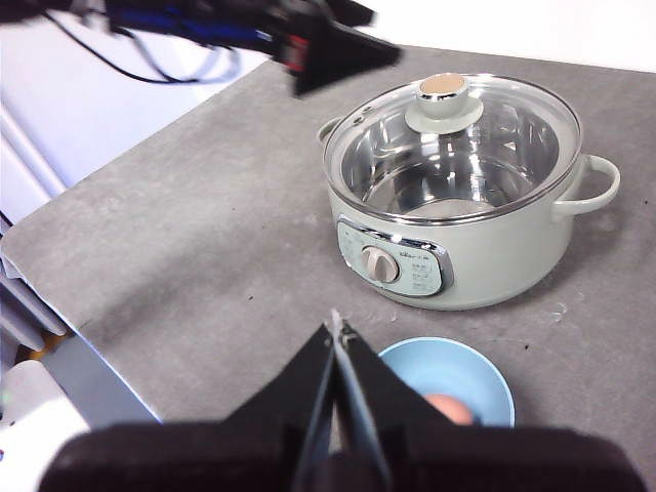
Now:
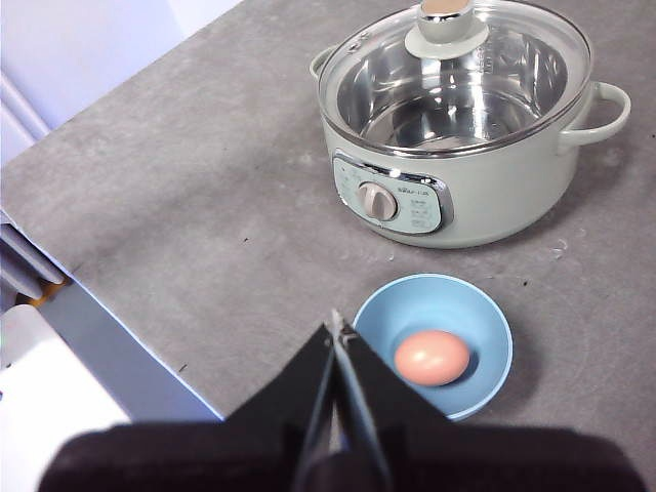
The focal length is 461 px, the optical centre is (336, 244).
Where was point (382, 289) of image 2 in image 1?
[385, 351]
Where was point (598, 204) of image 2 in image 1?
[595, 268]
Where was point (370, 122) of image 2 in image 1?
[372, 187]
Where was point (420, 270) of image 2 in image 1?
[422, 331]
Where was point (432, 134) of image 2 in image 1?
[431, 197]
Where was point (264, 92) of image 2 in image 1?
[273, 155]
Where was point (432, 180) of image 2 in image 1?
[432, 246]
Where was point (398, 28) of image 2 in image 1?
[398, 102]
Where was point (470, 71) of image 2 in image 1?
[467, 140]
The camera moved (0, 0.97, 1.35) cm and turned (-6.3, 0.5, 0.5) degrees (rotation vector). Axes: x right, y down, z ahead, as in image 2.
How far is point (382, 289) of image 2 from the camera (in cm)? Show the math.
Match in image 1: (385, 351)
Lens distortion: small
Corrected for the turn = (385, 351) rotated by (6.3, -0.5, -0.5) degrees = (381, 298)
Shift in y = 298 - 289 = 9 px, too small to triangulate
Estimated depth ≈ 38.3 cm
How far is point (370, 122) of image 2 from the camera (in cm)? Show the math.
Match in image 1: (372, 187)
Lens distortion: small
Corrected for the turn = (372, 187) rotated by (6.3, -0.5, -0.5) degrees = (368, 134)
Shift in y = 134 - 122 = 12 px
Pixels from centre = 134 - 244 = -110 px
Depth = (focal length * move down - pixels from centre * move ahead) / shift = (461 * 0.97 - (-110) * 1.35) / 12 = (447.17 - (-148.5)) / 12 = 595.67 / 12 = 49.6 cm
